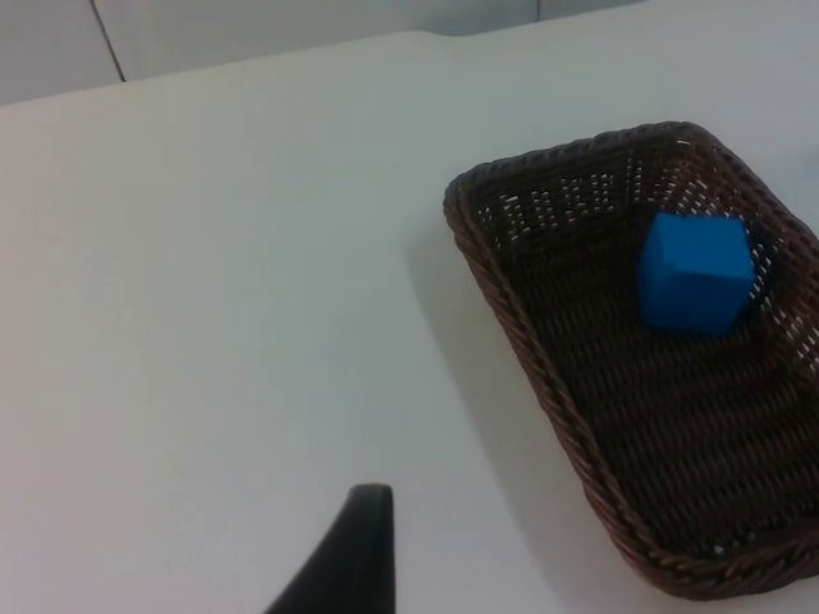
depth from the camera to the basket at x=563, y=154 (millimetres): 515
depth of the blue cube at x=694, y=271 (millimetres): 445
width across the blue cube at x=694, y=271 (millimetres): 71
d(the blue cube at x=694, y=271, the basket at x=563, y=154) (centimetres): 12.3
